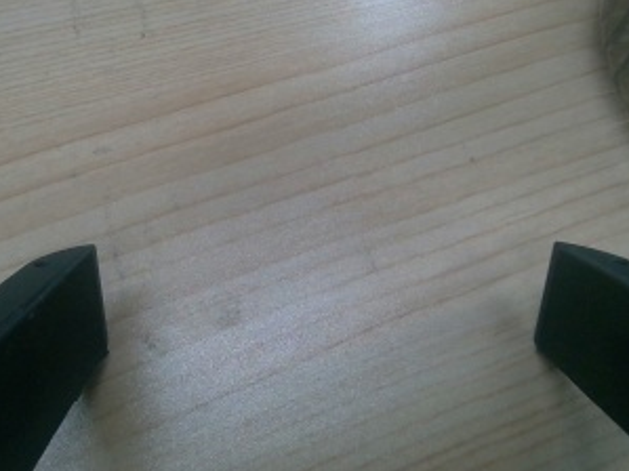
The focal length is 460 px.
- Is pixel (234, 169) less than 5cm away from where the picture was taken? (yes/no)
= no
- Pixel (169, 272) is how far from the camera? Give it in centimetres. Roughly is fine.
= 11
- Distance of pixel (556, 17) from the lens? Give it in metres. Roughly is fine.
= 0.15
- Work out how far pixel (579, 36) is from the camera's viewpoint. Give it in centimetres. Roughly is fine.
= 15
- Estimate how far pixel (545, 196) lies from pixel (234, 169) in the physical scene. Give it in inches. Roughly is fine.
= 3
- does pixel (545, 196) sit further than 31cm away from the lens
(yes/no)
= no
